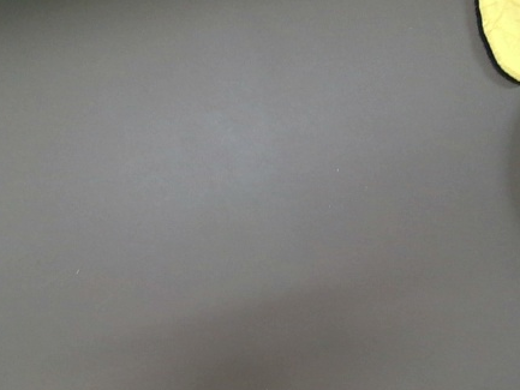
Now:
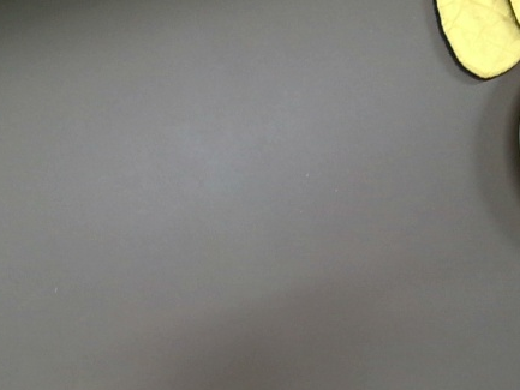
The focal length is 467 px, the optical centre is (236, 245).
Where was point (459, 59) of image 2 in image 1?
[498, 61]
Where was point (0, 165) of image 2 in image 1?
[28, 142]
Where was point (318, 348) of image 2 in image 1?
[338, 344]
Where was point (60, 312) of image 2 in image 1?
[80, 295]
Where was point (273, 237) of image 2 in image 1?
[300, 230]
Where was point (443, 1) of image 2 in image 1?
[486, 2]
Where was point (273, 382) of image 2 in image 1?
[291, 376]
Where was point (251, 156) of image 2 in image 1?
[283, 148]
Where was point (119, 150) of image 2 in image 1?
[149, 134]
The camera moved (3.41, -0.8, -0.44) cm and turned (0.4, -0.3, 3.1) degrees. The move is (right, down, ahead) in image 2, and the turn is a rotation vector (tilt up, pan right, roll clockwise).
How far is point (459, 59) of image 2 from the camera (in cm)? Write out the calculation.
Same point in image 1: (498, 61)
Lens distortion: small
With the camera's turn undone = (498, 61) rotated by (-0.4, 0.3, -3.1) degrees = (490, 50)
Disparity in x = 490 − 459 = 31 px
Pixels from centre = 490 − 236 = 254 px
Depth = (focal length × move right − pixels from centre × move ahead) / disparity = (467 × 3.41 − 254 × (-0.44)) / 31 = (1592.47 − (-111.76)) / 31 = 1704.23 / 31 = 55.0 cm
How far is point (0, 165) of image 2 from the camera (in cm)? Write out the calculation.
Same point in image 1: (28, 142)
Lens distortion: small
With the camera's turn undone = (28, 142) rotated by (-0.4, 0.3, -3.1) degrees = (26, 157)
Disparity in x = 26 − 0 = 26 px
Pixels from centre = 26 − 236 = -210 px
Depth = (focal length × move right − pixels from centre × move ahead) / disparity = (467 × 3.41 − (-210) × (-0.44)) / 26 = (1592.47 − 92.4) / 26 = 1500.07 / 26 = 57.7 cm
